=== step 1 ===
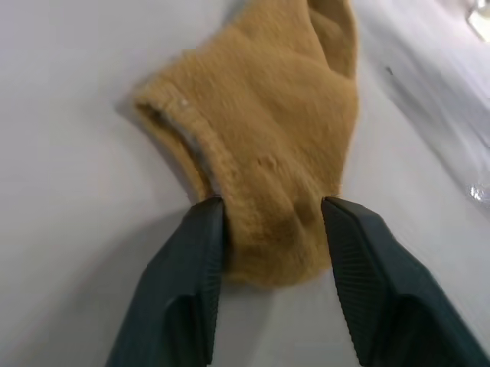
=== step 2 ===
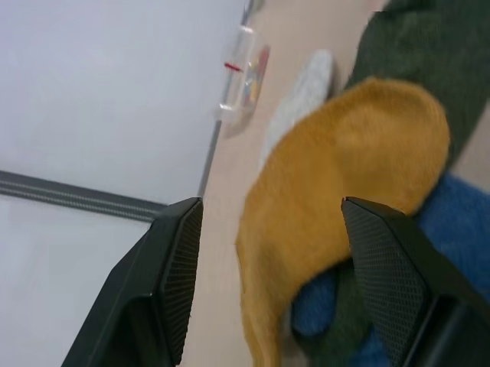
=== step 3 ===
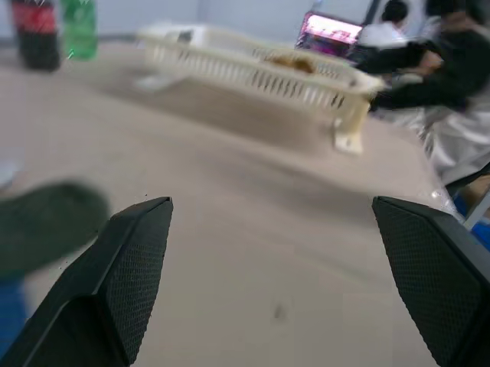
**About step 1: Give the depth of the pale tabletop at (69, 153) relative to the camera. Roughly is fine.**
~9cm

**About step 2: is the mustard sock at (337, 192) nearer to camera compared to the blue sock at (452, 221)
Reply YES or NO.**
NO

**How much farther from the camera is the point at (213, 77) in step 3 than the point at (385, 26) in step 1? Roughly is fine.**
18cm

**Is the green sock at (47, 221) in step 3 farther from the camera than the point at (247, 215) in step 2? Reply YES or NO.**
YES

